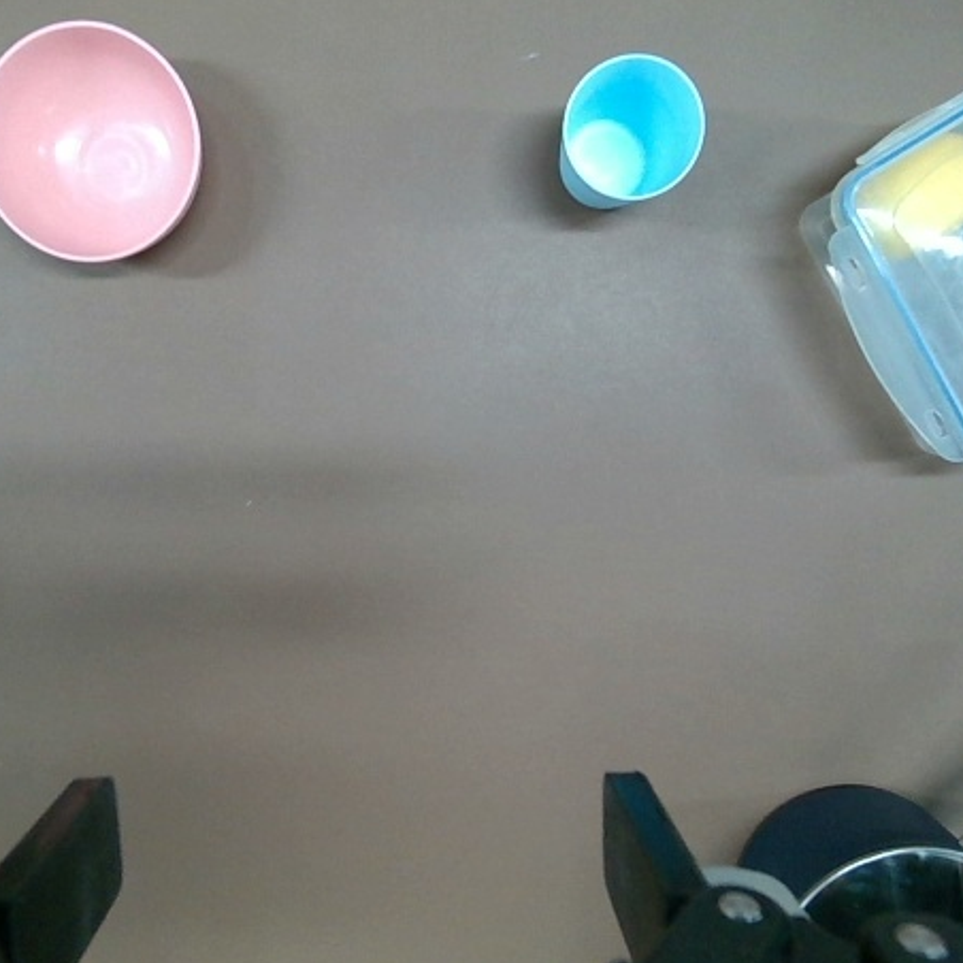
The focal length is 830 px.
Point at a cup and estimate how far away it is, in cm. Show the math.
Location: (633, 131)
Edges: (632, 54), (632, 203)
Span in pixels = 203 - 54 = 149 px
Real span ≈ 8.8 cm
Distance = focal length × real span / span in pixels = 830 × 8.8 / 149 = 49.0 cm
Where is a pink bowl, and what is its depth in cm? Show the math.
Location: (84, 118)
Edges: (87, 22), (87, 260)
Span in pixels = 260 - 22 = 238 px
Real span ≈ 13.5 cm
Distance = focal length × real span / span in pixels = 830 × 13.5 / 238 = 47.1 cm
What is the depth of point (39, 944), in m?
0.12
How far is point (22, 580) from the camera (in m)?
0.57
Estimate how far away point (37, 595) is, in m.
0.57
